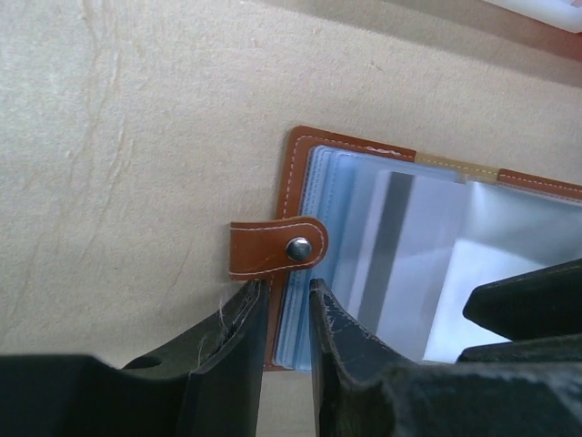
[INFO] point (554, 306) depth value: 117 millimetres
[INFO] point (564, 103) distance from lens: 192 millimetres
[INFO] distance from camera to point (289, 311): 159 millimetres
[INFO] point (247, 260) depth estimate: 146 millimetres
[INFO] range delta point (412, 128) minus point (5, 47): 48 millimetres
